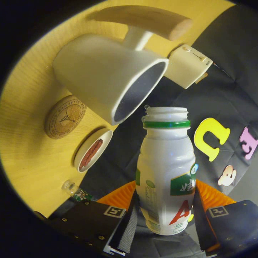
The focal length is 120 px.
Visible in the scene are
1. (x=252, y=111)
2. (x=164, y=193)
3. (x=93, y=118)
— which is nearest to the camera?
(x=164, y=193)

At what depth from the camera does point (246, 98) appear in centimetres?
69.2

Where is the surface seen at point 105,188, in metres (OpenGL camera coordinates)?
(-0.194, -0.452, -0.704)

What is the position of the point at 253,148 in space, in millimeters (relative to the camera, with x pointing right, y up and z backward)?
(1197, -226, -647)

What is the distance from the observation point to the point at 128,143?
727mm

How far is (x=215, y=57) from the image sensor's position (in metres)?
0.618

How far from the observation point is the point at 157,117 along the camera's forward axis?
3.39 inches

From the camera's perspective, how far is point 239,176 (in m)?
0.637

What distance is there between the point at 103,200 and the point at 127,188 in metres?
0.034

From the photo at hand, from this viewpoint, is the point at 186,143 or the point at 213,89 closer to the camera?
the point at 186,143

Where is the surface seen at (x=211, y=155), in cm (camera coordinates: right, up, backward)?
(59.5, -22.8, -68.7)

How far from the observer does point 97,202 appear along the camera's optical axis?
76 mm

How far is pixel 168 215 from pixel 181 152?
0.075 m

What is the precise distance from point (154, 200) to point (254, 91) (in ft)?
4.146

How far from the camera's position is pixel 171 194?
76 millimetres

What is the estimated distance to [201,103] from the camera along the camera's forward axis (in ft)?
2.395

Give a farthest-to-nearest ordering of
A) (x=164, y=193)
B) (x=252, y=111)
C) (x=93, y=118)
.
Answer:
(x=252, y=111), (x=93, y=118), (x=164, y=193)

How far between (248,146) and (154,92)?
3.437 feet

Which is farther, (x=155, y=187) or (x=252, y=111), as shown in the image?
(x=252, y=111)

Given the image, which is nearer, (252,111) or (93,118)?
(93,118)

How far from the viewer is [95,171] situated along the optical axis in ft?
2.367

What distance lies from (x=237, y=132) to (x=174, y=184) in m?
1.067

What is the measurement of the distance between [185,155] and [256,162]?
1853 mm
